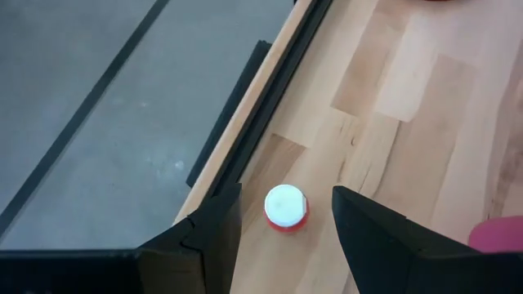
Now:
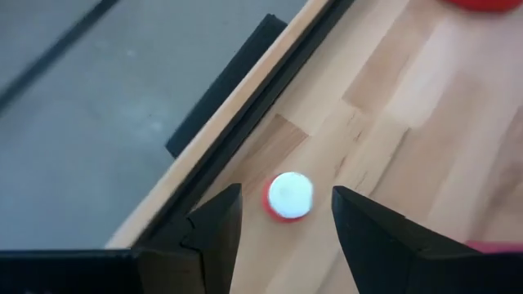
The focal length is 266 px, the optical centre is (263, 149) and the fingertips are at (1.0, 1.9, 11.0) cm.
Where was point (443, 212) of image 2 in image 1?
[452, 197]
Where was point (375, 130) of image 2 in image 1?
[368, 130]
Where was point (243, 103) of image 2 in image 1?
[241, 127]
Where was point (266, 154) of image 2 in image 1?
[270, 172]
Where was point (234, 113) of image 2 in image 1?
[236, 136]
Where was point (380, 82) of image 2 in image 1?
[364, 83]
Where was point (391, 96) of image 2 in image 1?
[378, 94]
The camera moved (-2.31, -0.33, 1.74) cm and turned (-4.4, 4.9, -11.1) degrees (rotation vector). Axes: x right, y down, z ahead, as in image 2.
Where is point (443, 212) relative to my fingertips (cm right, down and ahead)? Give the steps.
Same point in image 1: (452, 197)
Lens distortion: small
Without the rotation = (452, 197) rotated by (4.4, -4.9, 11.1) degrees = (408, 205)
Shift in x = 408 − 443 = -35 px
Pixels from centre = 408 − 263 = 145 px
Depth = (focal length × move right − pixels from centre × move ahead) ÷ shift = (266 × (-2.31) − 145 × 1.74) ÷ (-35) = (-614.46 − 252.3) ÷ (-35) = -866.76 ÷ (-35) = 24.8 cm
Right of the camera ≈ 17.0 cm
Down from the camera ≈ 6.0 cm
From the fingertips = (right, down, depth) − fingertips = (17.0, 6.0, 24.8) − (1.0, 1.9, 11.0) = (16.0, 4.1, 13.8) cm
Between the fingers? no
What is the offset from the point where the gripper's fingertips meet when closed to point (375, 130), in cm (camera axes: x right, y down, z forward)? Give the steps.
Same point in image 1: (368, 130)
Lens distortion: small
Without the rotation = (368, 130) rotated by (4.4, -4.9, 11.1) degrees = (347, 128)
Shift in x = 347 − 375 = -28 px
Pixels from centre = 347 − 263 = 84 px
Depth = (focal length × move right − pixels from centre × move ahead) ÷ shift = (266 × (-2.31) − 84 × 1.74) ÷ (-28) = (-614.46 − 146.16) ÷ (-28) = -760.62 ÷ (-28) = 27.2 cm
Right of the camera = (x − centre x) × depth ÷ focal length = (375 − 263) × 27.2 ÷ 266 = 11.5 cm
Down from the camera = (y − centre y) × depth ÷ focal length = (130 − 149) × 27.2 ÷ 266 = -1.9 cm
From the fingertips = (right, down, depth) − fingertips = (11.5, -1.9, 27.2) − (1.0, 1.9, 11.0) = (10.5, -3.8, 16.2) cm
Between the fingers? no
